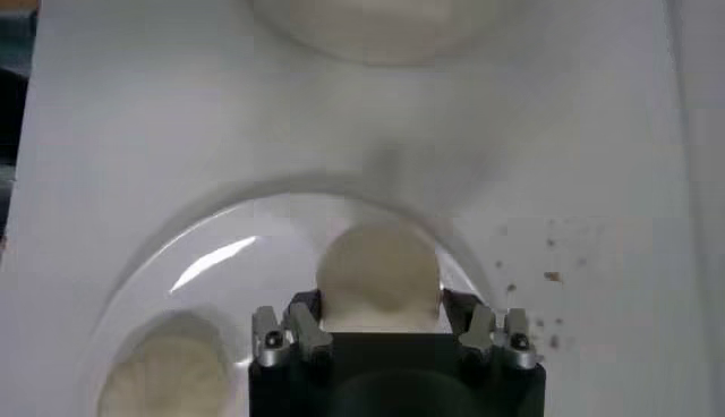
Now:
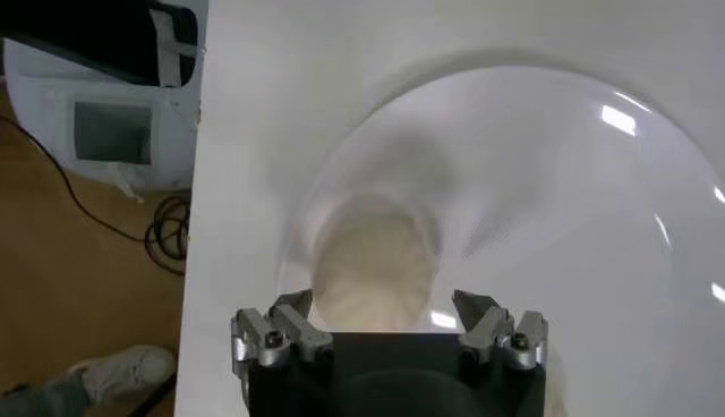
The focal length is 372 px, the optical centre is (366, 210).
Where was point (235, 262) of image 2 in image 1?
[36, 384]
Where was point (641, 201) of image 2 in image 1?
hidden
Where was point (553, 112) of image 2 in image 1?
[332, 229]
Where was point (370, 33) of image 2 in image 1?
[179, 161]
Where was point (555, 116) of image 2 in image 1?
[334, 231]
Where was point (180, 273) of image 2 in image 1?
hidden
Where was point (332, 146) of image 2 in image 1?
[142, 264]
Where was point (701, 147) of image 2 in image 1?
[464, 248]
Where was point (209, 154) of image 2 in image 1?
[14, 278]
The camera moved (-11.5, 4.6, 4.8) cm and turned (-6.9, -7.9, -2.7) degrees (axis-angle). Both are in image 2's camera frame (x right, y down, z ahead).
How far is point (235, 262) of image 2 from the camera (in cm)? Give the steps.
In image 1: (36, 384)
Lens distortion: small
With the camera's turn undone = (36, 384) rotated by (6.9, 7.9, 2.7) degrees = (124, 306)
Disparity in x = 124 − 235 = -111 px
Pixels from centre = 124 − 366 = -242 px
Depth = (focal length × move right − pixels from centre × move ahead) ÷ disparity = (372 × (-11.5) − (-242) × 4.8) ÷ (-111) = (-4278 − (-1161.6)) ÷ (-111) = -3116.4 ÷ (-111) = 28.1 cm
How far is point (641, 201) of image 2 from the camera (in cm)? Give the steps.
In image 1: hidden, so can't triangulate
Estimated depth ≈ 26.4 cm
